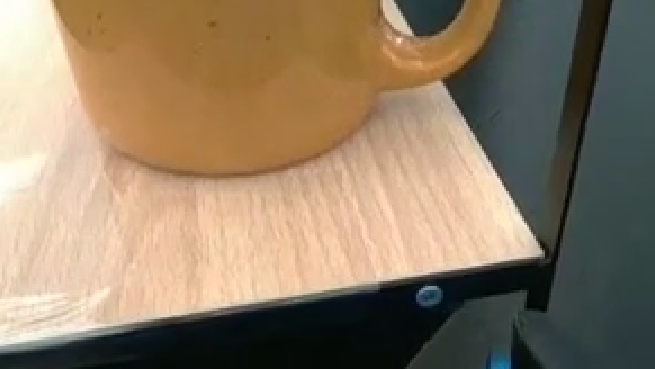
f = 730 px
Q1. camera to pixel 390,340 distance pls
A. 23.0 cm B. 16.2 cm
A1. A. 23.0 cm

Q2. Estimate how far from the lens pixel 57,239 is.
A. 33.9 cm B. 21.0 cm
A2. B. 21.0 cm

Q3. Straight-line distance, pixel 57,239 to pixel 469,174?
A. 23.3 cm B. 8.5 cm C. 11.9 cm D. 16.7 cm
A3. C. 11.9 cm

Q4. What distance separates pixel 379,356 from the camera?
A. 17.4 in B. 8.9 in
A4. B. 8.9 in

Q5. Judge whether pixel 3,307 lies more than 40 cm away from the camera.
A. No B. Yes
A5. A. No

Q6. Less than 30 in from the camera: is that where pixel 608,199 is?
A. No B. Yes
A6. B. Yes

